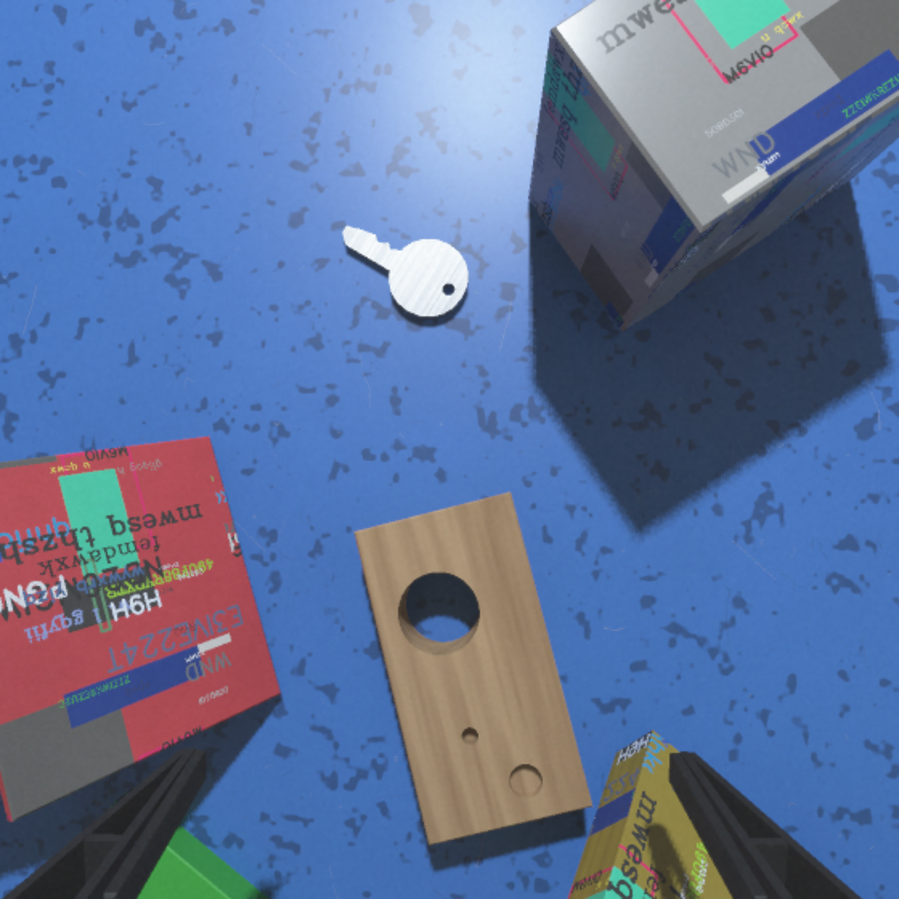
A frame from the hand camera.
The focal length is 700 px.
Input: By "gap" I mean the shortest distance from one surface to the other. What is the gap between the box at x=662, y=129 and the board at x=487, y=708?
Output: Roughly 6.1 centimeters.
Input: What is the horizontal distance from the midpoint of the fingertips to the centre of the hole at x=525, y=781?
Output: Roughly 2.9 centimeters.
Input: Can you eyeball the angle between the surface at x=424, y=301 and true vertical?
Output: Roughly 90 degrees.
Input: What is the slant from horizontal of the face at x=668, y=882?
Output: Roughly 50 degrees.
